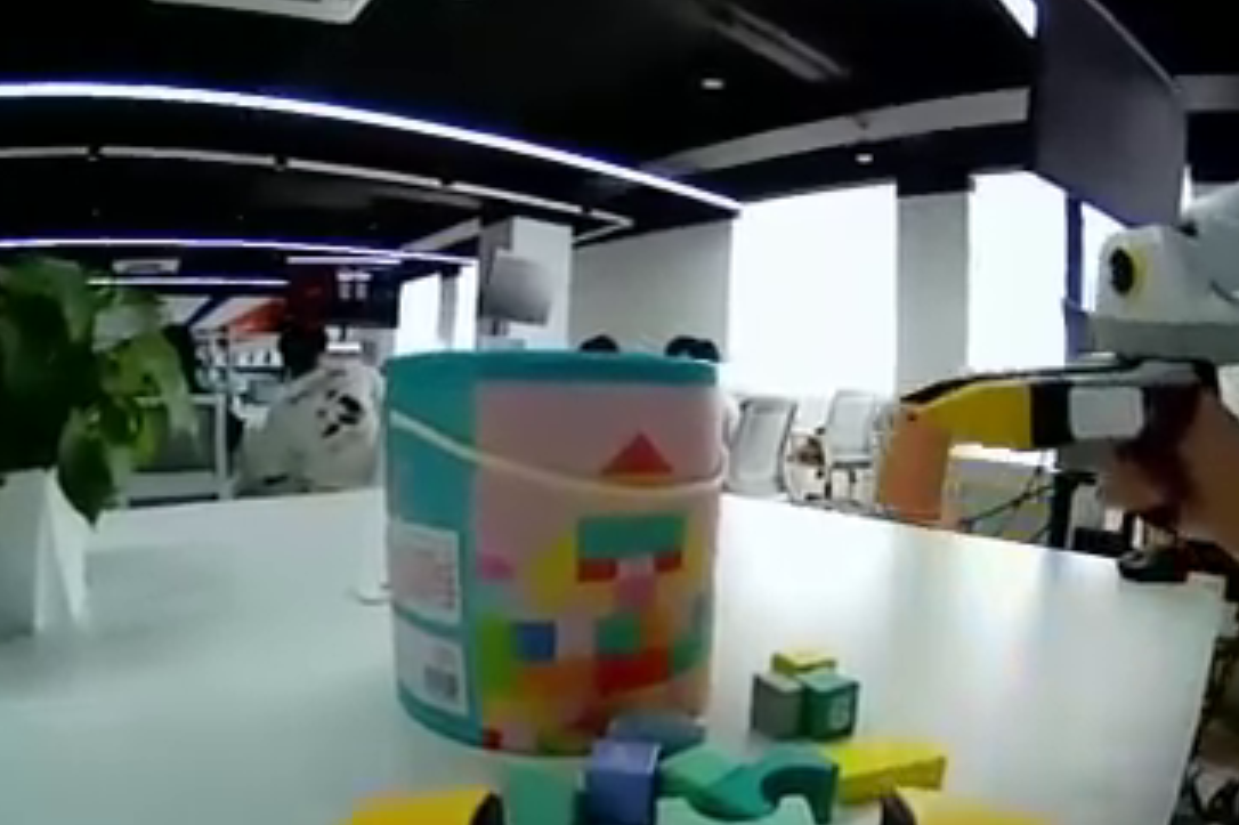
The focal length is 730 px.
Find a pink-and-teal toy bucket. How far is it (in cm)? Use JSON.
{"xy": [552, 477], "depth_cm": 32.8}
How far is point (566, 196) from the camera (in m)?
5.68
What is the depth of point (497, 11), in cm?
295.9
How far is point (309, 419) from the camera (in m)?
2.49
